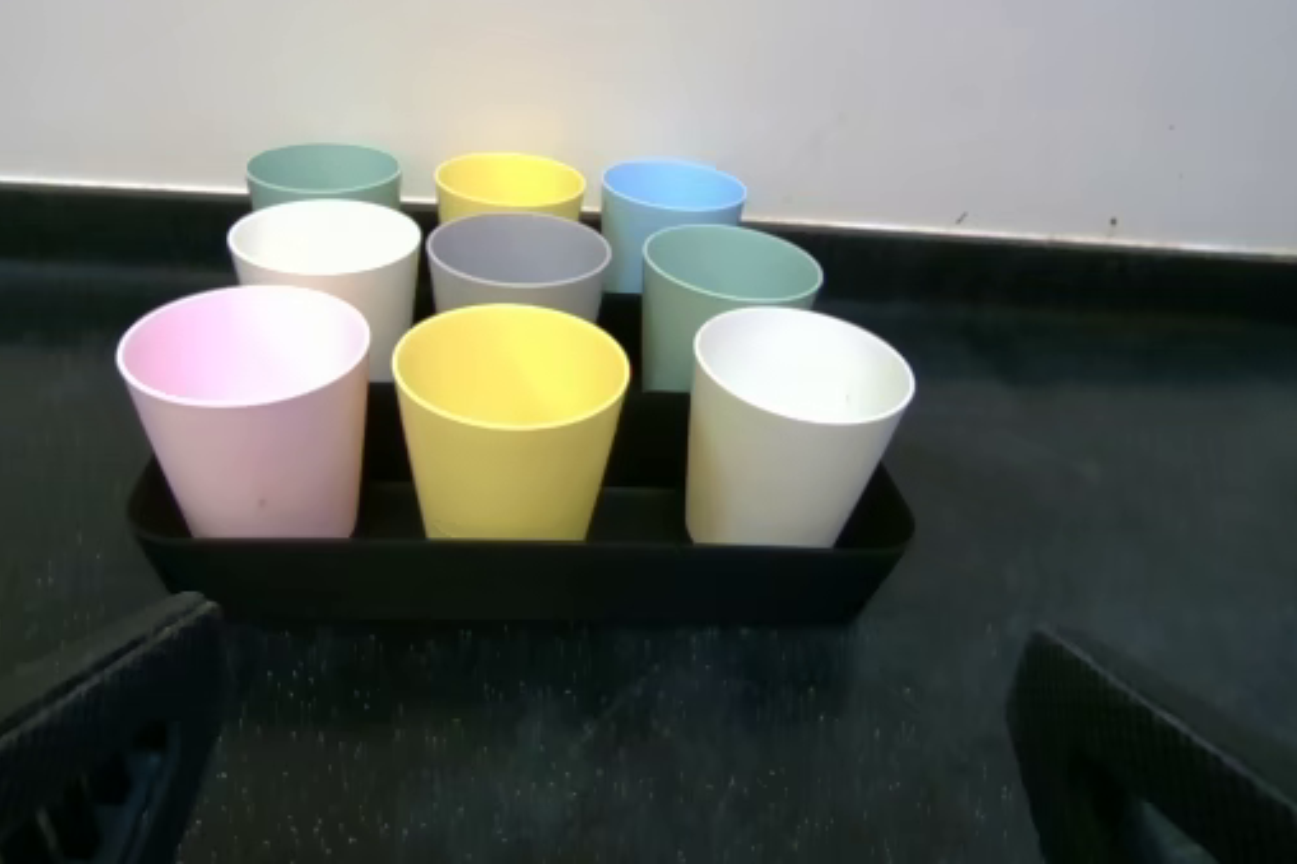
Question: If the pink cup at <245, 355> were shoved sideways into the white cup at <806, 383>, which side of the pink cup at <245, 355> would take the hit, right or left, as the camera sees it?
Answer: right

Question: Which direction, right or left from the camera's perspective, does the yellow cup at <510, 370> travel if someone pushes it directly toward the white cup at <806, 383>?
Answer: right

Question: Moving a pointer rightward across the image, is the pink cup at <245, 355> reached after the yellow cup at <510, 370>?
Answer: no

